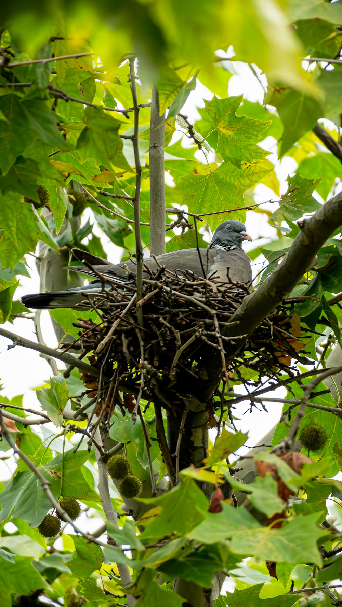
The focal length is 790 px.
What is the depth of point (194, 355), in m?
1.03
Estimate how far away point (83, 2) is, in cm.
58.0
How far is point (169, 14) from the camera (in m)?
0.58
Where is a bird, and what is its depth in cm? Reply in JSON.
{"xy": [183, 259], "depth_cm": 124.7}
